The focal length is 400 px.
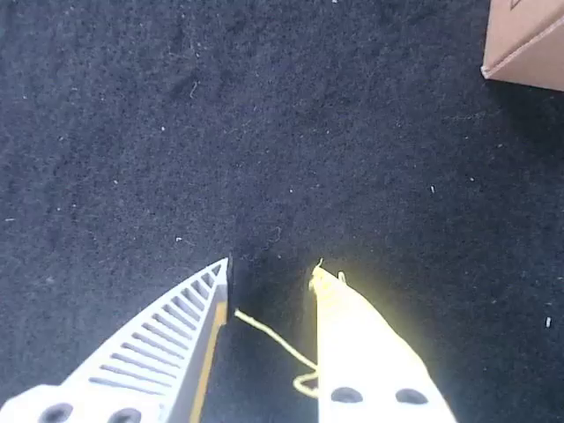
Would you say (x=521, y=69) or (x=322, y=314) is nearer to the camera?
(x=322, y=314)

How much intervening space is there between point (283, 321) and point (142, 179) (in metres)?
0.069

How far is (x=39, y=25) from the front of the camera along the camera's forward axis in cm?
14.5

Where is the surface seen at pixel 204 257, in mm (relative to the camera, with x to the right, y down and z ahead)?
(-23, 18, 139)

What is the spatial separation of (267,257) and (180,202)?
36 mm

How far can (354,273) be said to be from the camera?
0.453 feet

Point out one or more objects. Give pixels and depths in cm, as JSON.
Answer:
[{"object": "box", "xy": [529, 45], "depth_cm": 11.9}]

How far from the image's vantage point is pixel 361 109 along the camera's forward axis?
0.465 feet

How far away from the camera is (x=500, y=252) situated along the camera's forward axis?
0.452ft

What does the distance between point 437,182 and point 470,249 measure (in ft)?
0.083

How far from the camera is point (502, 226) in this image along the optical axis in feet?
0.454

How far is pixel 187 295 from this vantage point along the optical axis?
10.9 centimetres

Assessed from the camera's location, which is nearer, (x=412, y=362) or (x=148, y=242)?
(x=412, y=362)

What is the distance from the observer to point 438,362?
0.136m

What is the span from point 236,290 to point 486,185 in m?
0.094

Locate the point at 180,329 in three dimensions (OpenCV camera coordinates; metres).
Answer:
(-0.021, 0.029, 0.094)

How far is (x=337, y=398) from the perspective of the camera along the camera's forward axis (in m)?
0.078
